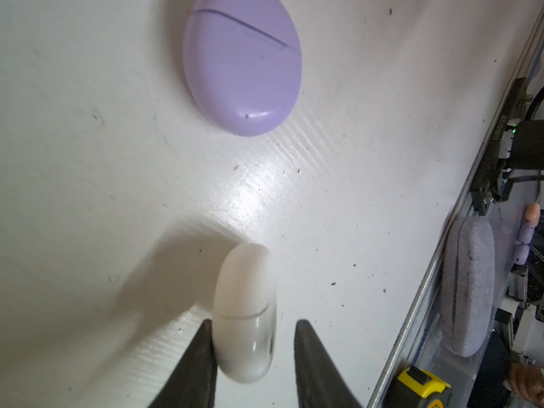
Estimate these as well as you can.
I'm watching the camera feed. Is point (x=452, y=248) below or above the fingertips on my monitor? above
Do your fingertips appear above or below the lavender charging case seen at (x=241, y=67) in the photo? below
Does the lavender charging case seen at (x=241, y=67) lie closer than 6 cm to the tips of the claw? no
